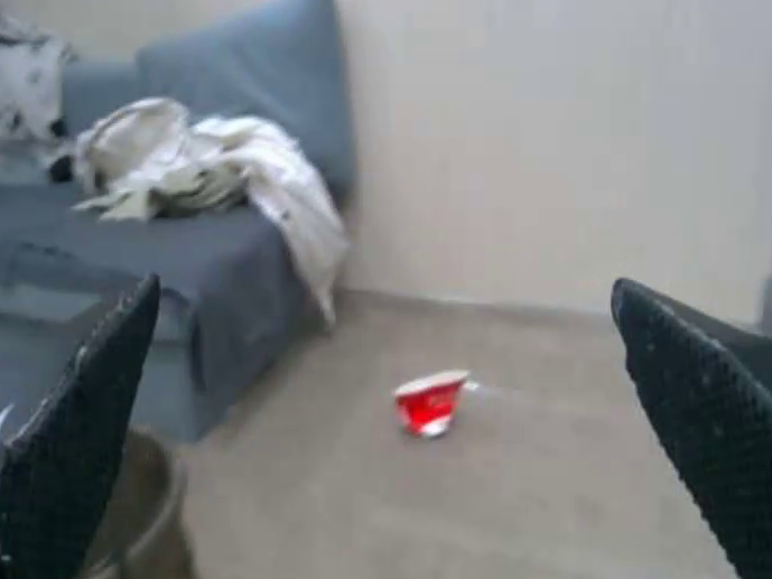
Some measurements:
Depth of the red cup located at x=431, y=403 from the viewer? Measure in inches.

42.1 in, roughly.

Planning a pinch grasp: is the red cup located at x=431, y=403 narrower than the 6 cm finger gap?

nope

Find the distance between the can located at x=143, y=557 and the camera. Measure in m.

It's about 0.486 m away.

